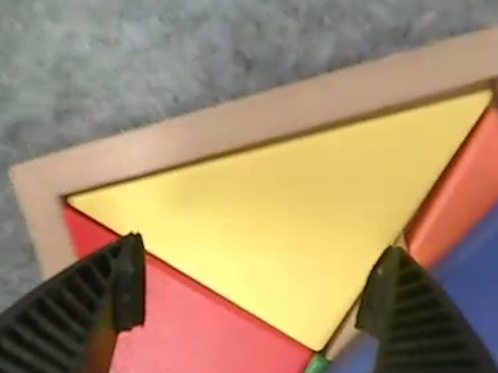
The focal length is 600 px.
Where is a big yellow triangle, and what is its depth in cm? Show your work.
Position in the image: (281, 225)
Endpoints: (278, 143), (328, 337)
Size in pixels = sqrt((328 - 278)^2 + (337 - 143)^2) = 200 px
Actual size ≈ 4.6 cm
Depth = focal length * actual size / size in pixels = 600 * 4.6 / 200 = 13.8 cm
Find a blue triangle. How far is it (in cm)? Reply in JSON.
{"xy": [486, 274], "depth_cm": 12.6}
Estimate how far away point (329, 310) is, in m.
0.136
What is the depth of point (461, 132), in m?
0.126
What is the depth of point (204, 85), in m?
0.143
